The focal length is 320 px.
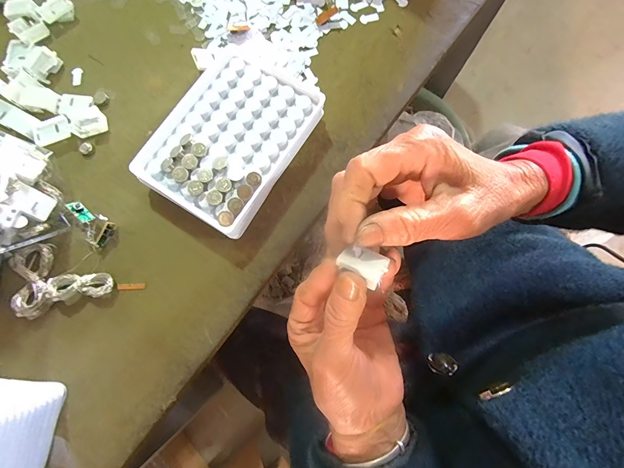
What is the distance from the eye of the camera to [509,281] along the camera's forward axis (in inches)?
13.55

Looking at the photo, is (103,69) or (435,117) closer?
(103,69)

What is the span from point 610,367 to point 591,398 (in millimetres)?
23

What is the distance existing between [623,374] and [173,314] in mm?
277

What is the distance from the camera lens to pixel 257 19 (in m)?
0.294

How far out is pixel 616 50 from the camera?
3.710 ft

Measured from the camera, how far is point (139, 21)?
11.85 inches

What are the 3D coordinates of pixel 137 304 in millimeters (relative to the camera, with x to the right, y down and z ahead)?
(-134, 54, 244)

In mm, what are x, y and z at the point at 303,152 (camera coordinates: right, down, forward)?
(-7, -68, 266)

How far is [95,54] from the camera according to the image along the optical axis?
0.294 meters

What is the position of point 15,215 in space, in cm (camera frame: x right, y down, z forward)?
(-20.5, -1.3, 22.0)

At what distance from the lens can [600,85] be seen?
1.109 m

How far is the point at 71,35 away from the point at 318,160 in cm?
26.6

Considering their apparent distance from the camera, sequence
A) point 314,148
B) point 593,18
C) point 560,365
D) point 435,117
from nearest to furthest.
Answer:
point 560,365, point 314,148, point 435,117, point 593,18

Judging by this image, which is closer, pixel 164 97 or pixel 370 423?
pixel 370 423

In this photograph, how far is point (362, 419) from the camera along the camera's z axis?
199 millimetres

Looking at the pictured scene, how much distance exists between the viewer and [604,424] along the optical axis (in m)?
0.149

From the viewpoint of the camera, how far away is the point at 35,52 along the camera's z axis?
0.923ft

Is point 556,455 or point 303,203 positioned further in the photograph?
point 303,203

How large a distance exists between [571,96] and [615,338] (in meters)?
1.282

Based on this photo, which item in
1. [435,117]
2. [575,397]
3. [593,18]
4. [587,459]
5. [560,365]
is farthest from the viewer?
[593,18]

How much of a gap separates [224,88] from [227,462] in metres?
0.964

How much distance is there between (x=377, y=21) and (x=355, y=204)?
219 mm
